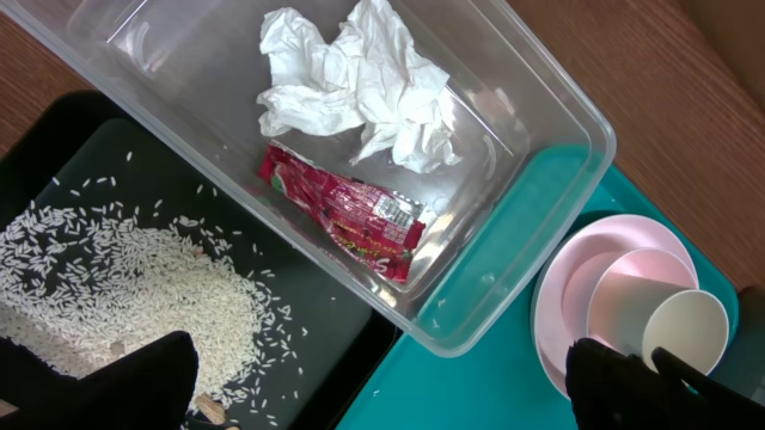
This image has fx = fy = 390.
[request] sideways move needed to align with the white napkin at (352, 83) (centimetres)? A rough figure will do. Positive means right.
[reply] -2
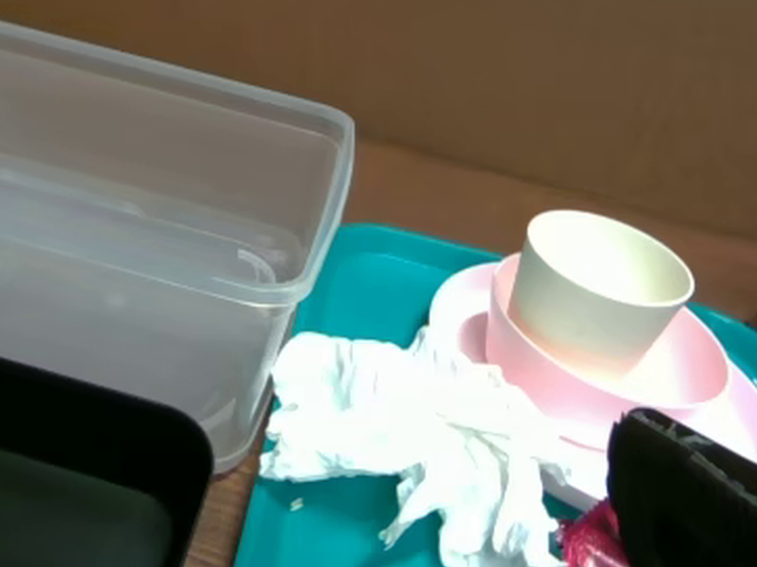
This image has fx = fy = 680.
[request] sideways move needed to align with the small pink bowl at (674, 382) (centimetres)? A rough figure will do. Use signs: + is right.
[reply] 18
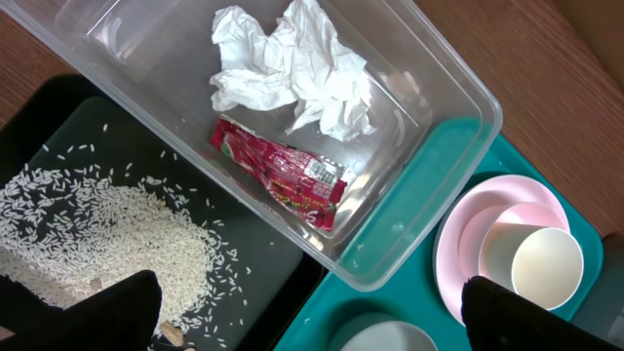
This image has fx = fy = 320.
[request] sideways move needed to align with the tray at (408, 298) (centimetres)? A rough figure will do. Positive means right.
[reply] 11
